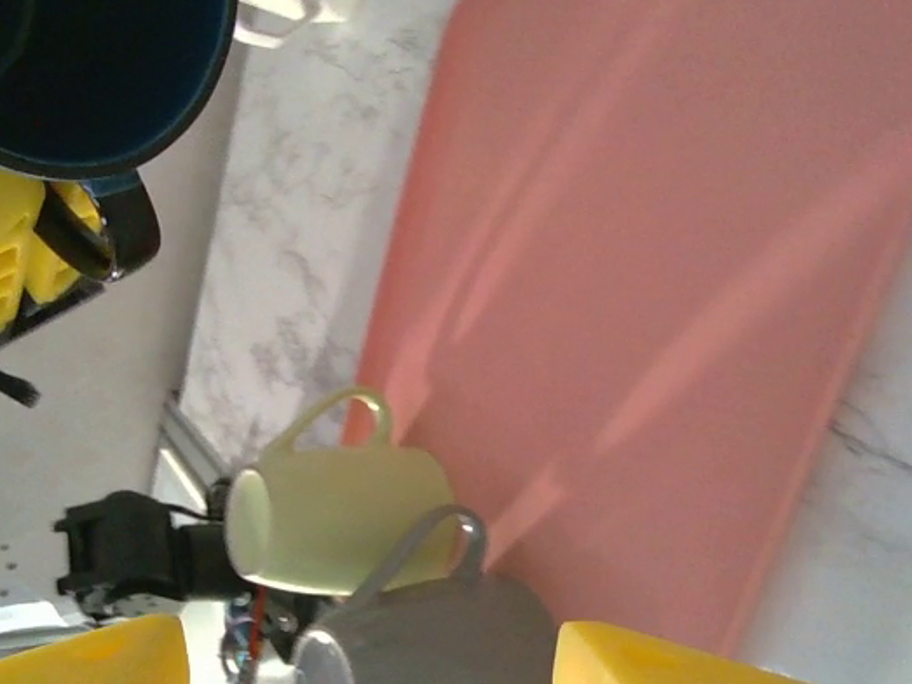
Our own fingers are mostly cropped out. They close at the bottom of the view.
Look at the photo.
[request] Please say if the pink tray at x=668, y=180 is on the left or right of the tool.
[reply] right
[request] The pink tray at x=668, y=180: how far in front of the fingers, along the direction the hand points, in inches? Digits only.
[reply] 8.7
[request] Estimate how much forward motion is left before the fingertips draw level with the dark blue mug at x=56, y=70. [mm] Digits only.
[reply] 135
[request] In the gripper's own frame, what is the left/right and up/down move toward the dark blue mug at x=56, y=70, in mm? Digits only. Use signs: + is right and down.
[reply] (-87, -72)
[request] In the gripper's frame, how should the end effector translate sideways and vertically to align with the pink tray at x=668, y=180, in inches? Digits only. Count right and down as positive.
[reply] (4.8, -1.2)
